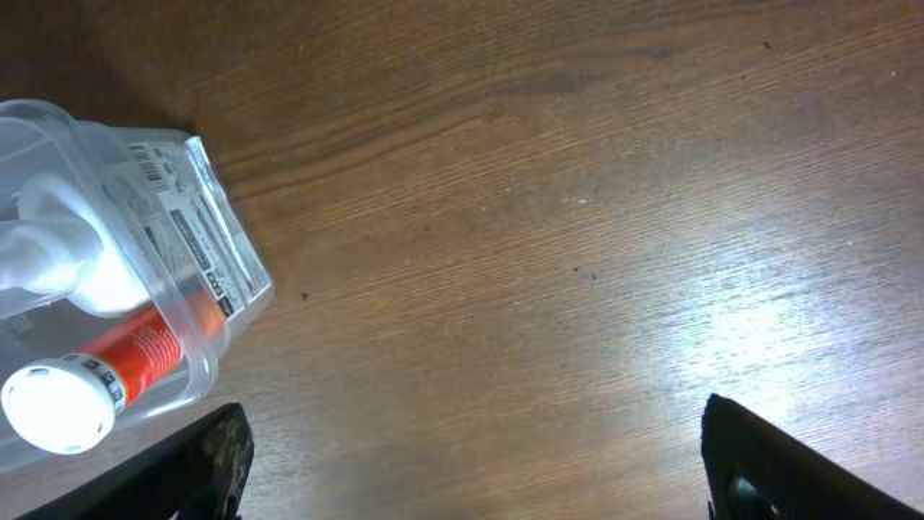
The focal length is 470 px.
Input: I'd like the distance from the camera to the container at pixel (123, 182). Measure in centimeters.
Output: Roughly 18.8 cm.
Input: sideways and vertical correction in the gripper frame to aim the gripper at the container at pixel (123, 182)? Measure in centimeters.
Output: Shift 13.6 cm to the left and 2.1 cm up.
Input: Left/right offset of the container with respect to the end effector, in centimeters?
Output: Probably 13.6 cm to the left.
